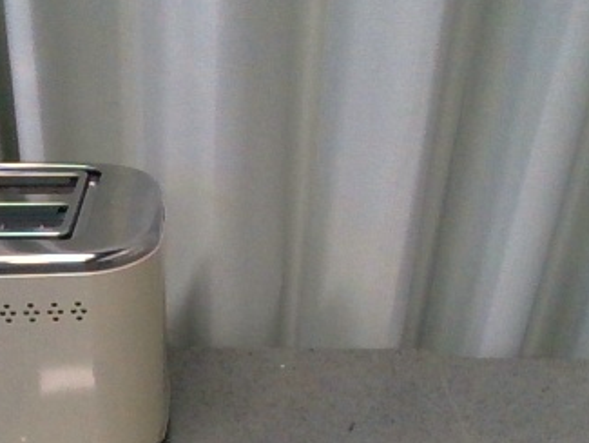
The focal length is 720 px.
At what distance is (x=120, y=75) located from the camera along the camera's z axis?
586 millimetres

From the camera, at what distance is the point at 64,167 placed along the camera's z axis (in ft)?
1.630

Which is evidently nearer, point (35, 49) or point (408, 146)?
point (35, 49)

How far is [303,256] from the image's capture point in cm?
65.8

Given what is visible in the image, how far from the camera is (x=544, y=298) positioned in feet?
2.192

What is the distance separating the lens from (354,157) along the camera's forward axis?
0.602 m

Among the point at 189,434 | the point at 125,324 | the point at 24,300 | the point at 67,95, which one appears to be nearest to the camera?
the point at 24,300

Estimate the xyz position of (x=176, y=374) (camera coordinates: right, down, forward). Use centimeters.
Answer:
(-9.8, 12.8, 58.9)

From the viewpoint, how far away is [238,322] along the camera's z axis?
0.647 metres

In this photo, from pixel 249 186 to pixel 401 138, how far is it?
0.409 ft

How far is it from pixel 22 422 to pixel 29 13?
293 millimetres

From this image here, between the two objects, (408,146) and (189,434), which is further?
(408,146)

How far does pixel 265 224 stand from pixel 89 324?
25.4 centimetres

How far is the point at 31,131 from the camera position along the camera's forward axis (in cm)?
55.6

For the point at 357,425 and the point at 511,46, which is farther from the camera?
the point at 511,46

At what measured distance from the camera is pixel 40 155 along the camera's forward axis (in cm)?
56.4

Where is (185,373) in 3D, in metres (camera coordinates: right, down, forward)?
(-0.091, 0.127, 0.591)

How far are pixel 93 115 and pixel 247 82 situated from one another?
13.1 cm

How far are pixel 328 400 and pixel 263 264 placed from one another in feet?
0.451

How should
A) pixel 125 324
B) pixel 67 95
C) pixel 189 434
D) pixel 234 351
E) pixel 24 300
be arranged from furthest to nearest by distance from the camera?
1. pixel 234 351
2. pixel 67 95
3. pixel 189 434
4. pixel 125 324
5. pixel 24 300

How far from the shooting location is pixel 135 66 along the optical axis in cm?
58.5

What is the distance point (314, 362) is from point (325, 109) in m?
0.211

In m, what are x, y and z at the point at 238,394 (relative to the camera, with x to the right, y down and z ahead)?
(-0.045, 0.139, 0.570)
